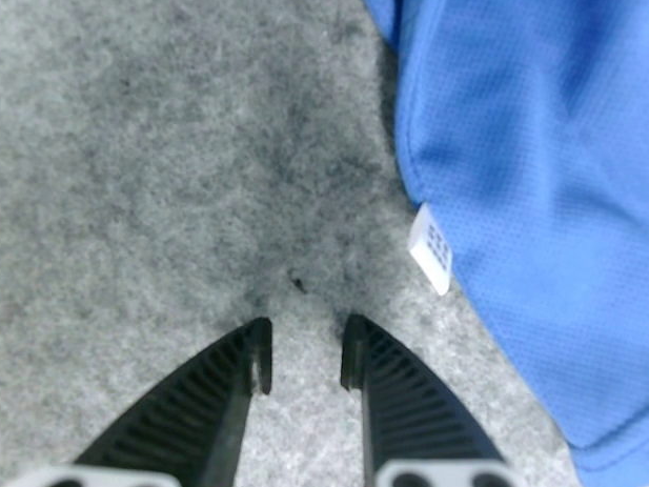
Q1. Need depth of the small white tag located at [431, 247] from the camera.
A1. 11.1 centimeters

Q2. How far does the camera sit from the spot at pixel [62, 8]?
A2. 11.4 centimeters

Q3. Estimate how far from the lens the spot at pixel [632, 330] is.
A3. 12.2 centimeters

